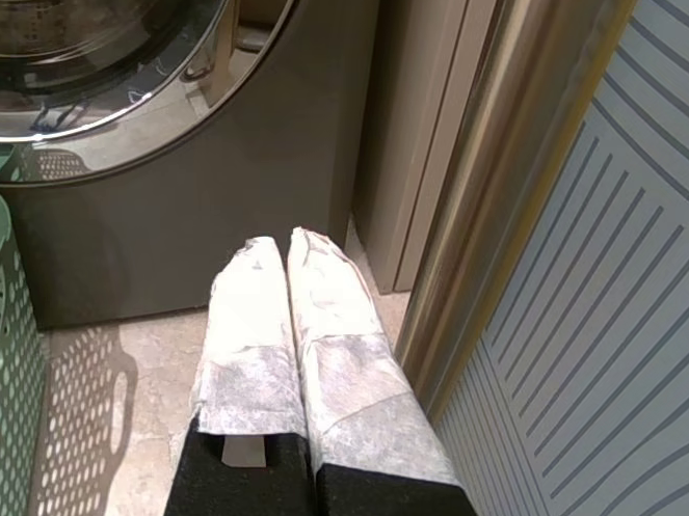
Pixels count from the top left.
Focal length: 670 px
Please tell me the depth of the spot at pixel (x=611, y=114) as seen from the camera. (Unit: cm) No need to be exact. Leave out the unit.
28
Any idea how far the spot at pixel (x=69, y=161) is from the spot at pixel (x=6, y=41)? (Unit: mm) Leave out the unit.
130
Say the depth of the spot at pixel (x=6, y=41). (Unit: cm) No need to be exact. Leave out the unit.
55
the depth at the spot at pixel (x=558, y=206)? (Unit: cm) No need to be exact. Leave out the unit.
33
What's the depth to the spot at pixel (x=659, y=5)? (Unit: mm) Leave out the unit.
252
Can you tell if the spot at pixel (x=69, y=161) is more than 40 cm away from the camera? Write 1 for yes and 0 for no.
1
